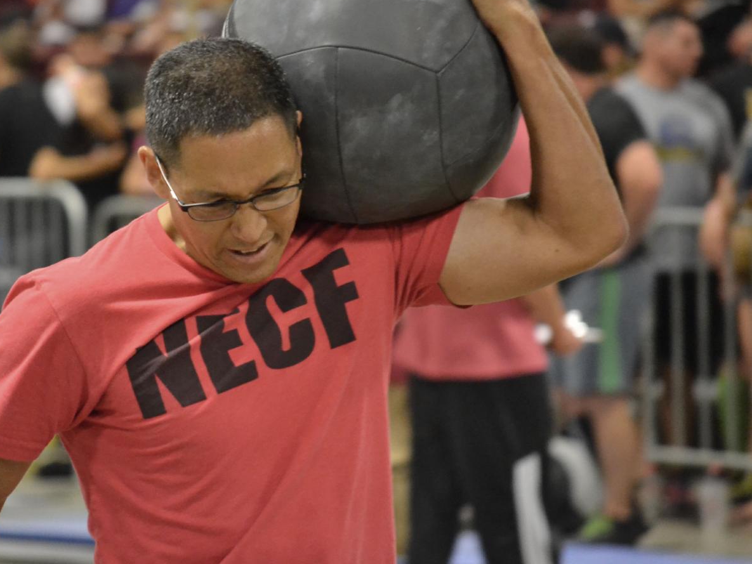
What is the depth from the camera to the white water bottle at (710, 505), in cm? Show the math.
Opposite edges: (707, 475), (719, 540)
Real size across the line of sight ≈ 27.2 cm
Apparent size = √((719 − 707)² + (540 − 475)²) = 66 px
Focal length ≈ 2610 px
Distance from the camera = focal length × real size / apparent size = 2610 × 27.2 / 66 = 1075.6 cm
